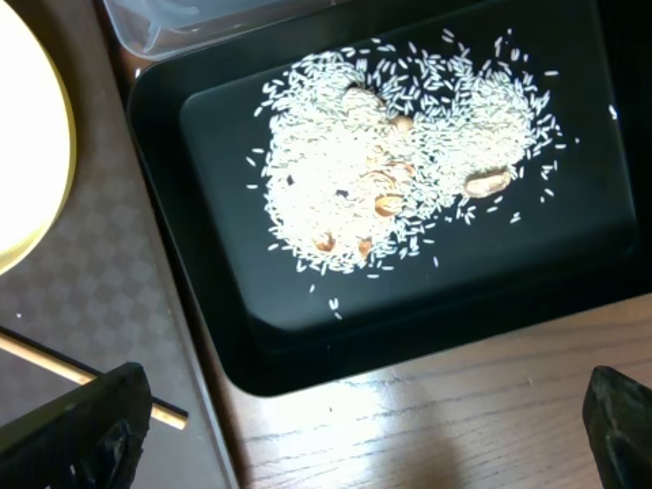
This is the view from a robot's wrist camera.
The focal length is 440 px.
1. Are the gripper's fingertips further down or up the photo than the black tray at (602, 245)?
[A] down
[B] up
A
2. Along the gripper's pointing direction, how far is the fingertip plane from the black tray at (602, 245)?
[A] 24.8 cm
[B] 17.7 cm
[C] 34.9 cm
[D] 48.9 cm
B
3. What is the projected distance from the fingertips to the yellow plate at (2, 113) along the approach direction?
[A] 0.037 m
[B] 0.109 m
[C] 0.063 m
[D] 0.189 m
D
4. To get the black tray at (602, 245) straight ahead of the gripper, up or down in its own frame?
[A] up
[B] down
B
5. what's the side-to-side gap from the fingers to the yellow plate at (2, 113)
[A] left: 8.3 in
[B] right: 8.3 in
A
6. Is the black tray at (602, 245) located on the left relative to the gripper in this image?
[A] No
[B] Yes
A
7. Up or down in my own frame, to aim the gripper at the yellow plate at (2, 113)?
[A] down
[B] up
B
